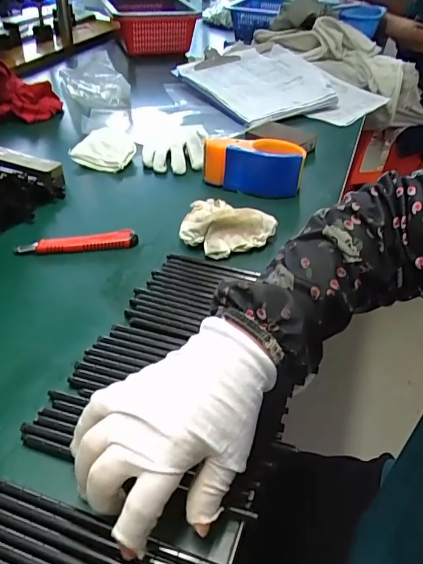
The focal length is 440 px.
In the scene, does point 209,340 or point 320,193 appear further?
point 320,193

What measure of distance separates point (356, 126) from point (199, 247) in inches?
21.56

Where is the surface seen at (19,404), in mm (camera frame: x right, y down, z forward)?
(-152, 97, 346)

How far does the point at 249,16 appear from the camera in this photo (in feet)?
4.782

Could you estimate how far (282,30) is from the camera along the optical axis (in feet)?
3.830

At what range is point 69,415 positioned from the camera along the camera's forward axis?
33.4 cm

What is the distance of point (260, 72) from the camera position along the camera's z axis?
1026mm

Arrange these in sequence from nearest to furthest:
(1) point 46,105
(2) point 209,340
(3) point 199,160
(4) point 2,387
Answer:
(2) point 209,340, (4) point 2,387, (3) point 199,160, (1) point 46,105

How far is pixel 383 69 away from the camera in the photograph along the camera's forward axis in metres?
1.031

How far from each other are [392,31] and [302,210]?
1.361m

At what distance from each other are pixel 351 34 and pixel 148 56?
56.3 centimetres

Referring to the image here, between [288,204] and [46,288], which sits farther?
[288,204]

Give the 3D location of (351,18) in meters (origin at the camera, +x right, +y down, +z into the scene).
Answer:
(0.446, -0.840, 1.394)

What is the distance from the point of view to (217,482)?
0.859ft

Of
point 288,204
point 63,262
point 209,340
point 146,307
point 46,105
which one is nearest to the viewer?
point 209,340

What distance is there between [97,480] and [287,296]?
6.39 inches

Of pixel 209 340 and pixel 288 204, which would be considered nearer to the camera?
pixel 209 340

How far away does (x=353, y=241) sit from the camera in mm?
314

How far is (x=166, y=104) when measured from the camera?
967 mm

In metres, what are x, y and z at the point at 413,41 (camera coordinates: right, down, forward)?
(0.730, -0.871, 1.584)

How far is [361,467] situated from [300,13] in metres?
1.072

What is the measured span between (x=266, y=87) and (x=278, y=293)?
2.576 ft

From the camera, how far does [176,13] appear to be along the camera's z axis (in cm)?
126.1
